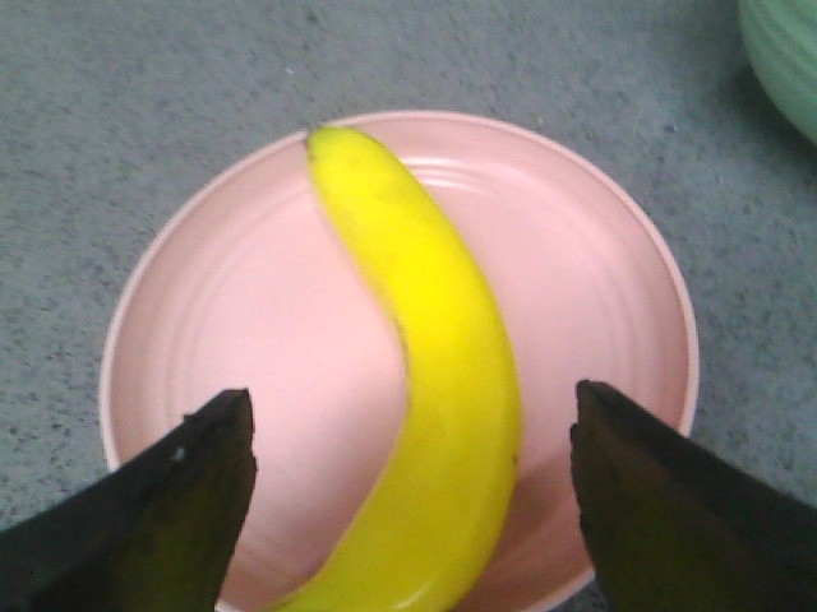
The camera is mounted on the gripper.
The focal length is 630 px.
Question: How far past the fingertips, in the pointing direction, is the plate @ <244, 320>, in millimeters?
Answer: 129 millimeters.

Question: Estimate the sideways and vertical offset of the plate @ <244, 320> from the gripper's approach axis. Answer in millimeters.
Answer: Left 62 millimeters / down 29 millimeters.

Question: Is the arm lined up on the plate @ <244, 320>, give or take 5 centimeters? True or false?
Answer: False.

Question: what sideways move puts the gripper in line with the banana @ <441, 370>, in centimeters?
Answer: Right 1.0 centimeters.

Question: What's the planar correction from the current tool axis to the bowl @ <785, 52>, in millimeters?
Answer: Right 135 millimeters / up 69 millimeters.

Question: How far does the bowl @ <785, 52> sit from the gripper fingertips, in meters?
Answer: 0.206 meters.

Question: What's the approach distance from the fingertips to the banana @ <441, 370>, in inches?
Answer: 2.5 inches.

